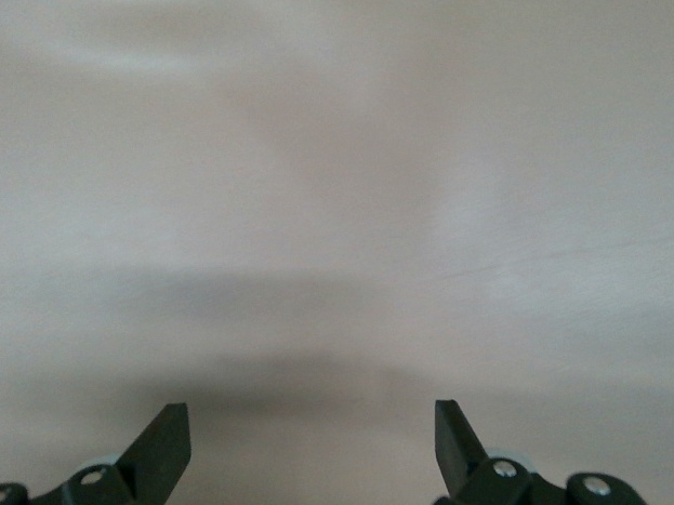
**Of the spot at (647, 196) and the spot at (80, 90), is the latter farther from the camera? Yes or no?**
yes

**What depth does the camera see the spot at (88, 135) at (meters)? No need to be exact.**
0.31 m

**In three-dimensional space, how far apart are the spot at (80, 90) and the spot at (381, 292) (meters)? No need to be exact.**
0.27 m

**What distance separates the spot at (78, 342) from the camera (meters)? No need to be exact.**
0.30 m

